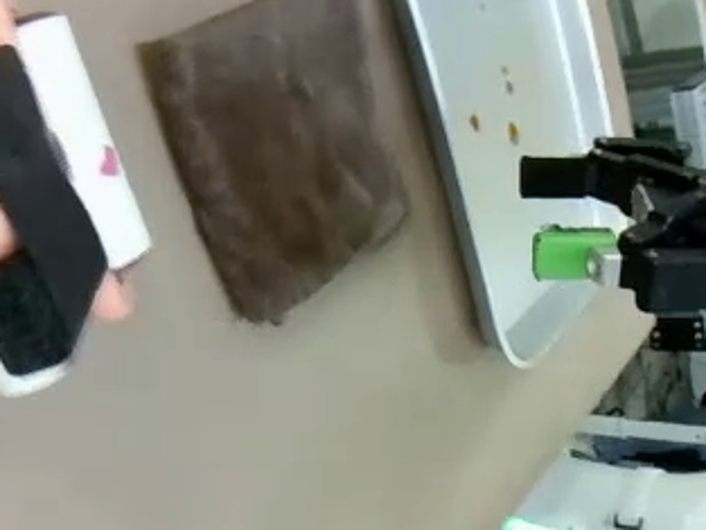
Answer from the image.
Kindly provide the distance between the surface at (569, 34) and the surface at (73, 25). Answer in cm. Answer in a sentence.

The actual distance between the surface at (569, 34) and the surface at (73, 25) is close to 55.4 cm.

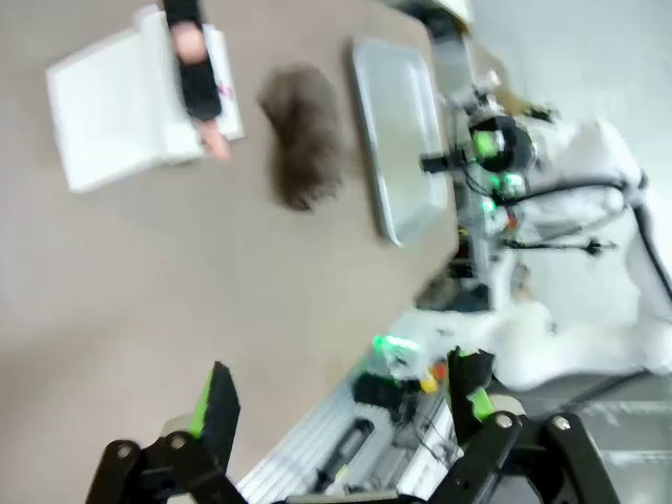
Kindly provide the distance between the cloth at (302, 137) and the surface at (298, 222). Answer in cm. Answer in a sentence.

The actual distance between the cloth at (302, 137) and the surface at (298, 222) is close to 10.5 cm.

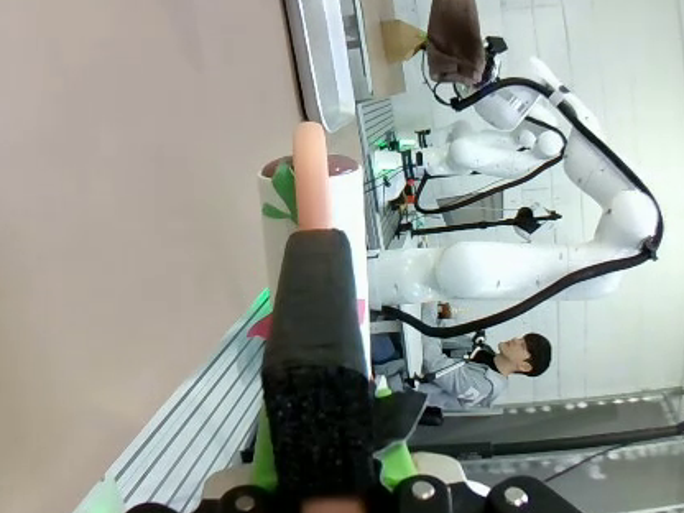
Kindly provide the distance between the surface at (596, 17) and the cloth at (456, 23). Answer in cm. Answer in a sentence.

The actual distance between the surface at (596, 17) and the cloth at (456, 23) is close to 347.3 cm.

